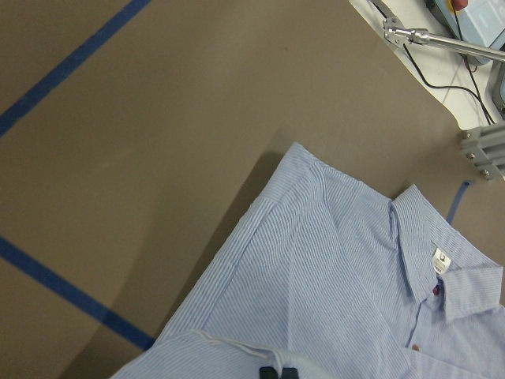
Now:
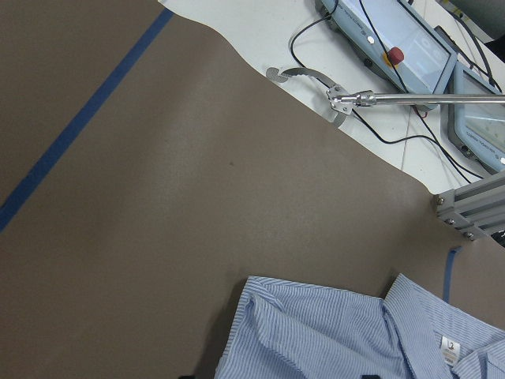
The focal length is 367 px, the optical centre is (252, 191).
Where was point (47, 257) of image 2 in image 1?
[127, 80]
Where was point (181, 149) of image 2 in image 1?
[245, 24]
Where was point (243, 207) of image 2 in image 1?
[289, 88]
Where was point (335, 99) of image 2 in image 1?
[390, 30]
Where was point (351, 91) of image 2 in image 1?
[407, 26]
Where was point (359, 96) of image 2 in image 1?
[413, 32]
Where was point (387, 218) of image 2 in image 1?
[413, 137]
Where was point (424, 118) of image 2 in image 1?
[472, 72]
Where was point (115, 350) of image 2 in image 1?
[169, 166]
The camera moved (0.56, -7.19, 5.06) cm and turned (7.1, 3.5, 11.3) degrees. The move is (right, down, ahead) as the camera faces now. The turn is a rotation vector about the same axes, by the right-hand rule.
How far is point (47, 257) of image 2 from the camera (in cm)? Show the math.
Same point in image 1: (127, 80)
Lens distortion: small
Without the rotation = (127, 80) rotated by (-7.1, -3.5, -11.3) degrees = (90, 154)
Parallax in y = 154 − 257 = -103 px
Pixels from centre = 154 − 191 = -37 px
Depth = (focal length × move down − pixels from centre × move ahead) ÷ parallax = (367 × (-7.19) − (-37) × 5.06) ÷ (-103) = (-2638.73 − (-187.22)) ÷ (-103) = -2451.51 ÷ (-103) = 23.8 cm
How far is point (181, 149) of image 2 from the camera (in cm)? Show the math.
Same point in image 1: (245, 24)
Lens distortion: small
Without the rotation = (245, 24) rotated by (-7.1, -3.5, -11.3) degrees = (197, 82)
Parallax in y = 82 − 149 = -67 px
Pixels from centre = 82 − 191 = -109 px
Depth = (focal length × move down − pixels from centre × move ahead) ÷ parallax = (367 × (-7.19) − (-109) × 5.06) ÷ (-67) = (-2638.73 − (-551.54)) ÷ (-67) = -2087.19 ÷ (-67) = 31.2 cm
